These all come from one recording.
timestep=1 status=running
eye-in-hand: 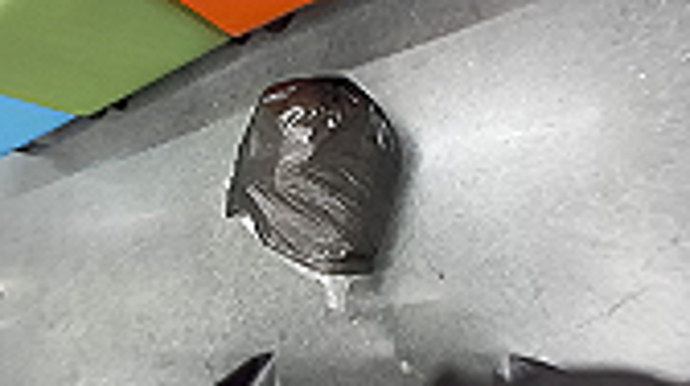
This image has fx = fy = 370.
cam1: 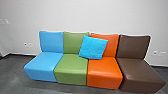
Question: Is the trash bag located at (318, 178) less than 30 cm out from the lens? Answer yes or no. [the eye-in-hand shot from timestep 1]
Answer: No

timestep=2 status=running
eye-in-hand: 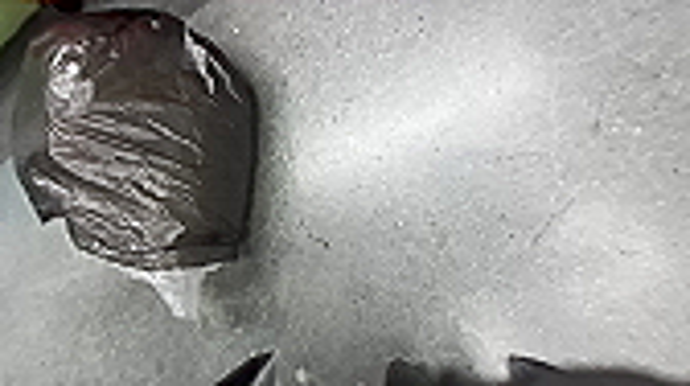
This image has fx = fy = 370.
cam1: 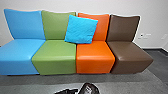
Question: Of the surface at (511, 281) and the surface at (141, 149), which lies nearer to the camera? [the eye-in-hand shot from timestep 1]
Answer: The surface at (511, 281)

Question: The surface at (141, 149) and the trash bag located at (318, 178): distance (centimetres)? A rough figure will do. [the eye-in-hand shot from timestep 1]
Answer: Approximately 80 cm

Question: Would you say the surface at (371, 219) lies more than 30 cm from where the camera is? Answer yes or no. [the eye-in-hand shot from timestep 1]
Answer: Yes

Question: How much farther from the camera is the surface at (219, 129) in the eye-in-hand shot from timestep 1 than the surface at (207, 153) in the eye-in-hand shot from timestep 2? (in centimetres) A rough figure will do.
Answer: 52 cm

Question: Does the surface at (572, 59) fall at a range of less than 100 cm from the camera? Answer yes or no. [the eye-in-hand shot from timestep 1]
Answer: Yes

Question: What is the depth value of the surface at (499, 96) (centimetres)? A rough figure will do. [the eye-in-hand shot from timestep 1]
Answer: Approximately 65 cm

